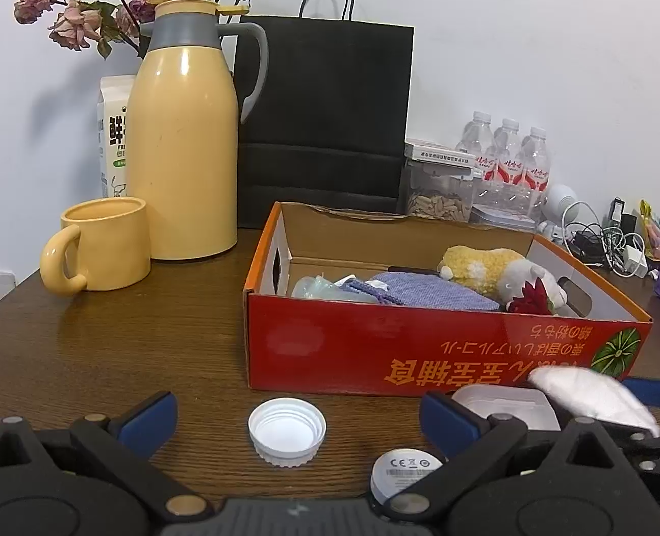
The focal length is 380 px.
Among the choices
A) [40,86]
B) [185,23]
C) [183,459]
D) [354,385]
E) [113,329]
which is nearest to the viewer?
[183,459]

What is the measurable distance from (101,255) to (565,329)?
15.78 inches

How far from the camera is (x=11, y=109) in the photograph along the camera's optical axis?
0.54m

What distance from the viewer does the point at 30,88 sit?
532 millimetres

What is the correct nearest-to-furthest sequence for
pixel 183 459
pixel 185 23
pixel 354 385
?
pixel 183 459
pixel 354 385
pixel 185 23

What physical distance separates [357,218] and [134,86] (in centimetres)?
30.1

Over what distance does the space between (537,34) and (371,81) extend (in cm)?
41.3

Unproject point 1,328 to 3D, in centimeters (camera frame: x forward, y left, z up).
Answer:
(25.1, 30.2, -4.9)

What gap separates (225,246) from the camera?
1.488 feet

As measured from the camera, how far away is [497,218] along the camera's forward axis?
56.6cm

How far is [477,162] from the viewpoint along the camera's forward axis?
2.001 ft

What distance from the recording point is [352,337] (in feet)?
0.71

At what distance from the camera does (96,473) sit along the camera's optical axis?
65 mm

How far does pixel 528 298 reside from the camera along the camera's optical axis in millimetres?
258

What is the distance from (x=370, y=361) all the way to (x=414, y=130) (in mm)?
530

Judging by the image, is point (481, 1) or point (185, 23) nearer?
point (185, 23)

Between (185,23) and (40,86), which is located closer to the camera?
(185,23)

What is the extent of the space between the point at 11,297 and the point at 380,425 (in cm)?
38.8

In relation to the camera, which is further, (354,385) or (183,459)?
(354,385)

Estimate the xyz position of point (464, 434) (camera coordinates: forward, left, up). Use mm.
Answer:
(100, -41, -48)

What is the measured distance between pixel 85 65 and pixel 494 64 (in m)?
0.76

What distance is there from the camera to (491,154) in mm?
614

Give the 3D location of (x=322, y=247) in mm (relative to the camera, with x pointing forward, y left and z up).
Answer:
(438, 9, 23)
